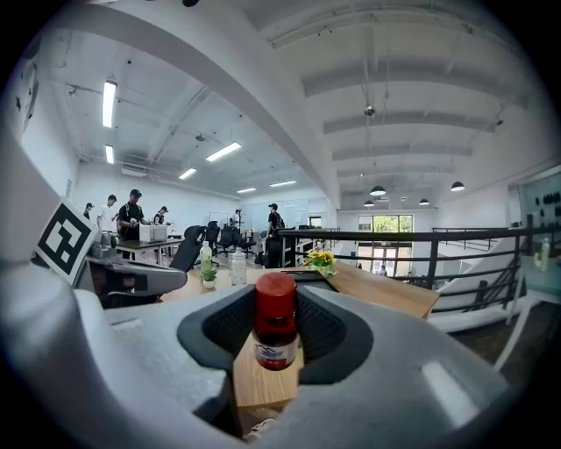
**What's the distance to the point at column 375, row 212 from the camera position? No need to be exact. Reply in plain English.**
The estimated depth of the point at column 375, row 212 from the camera is 194 in.

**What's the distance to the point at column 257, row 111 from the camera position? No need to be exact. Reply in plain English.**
The estimated depth of the point at column 257, row 111 from the camera is 41 in.

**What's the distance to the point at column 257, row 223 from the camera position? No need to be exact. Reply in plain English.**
The estimated depth of the point at column 257, row 223 from the camera is 240 in.

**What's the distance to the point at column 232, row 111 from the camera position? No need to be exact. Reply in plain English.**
The estimated depth of the point at column 232, row 111 from the camera is 96 in.

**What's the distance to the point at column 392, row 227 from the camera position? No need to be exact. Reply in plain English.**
The estimated depth of the point at column 392, row 227 from the camera is 176 in.

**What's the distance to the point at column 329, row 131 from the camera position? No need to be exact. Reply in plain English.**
The estimated depth of the point at column 329, row 131 from the camera is 117 in.

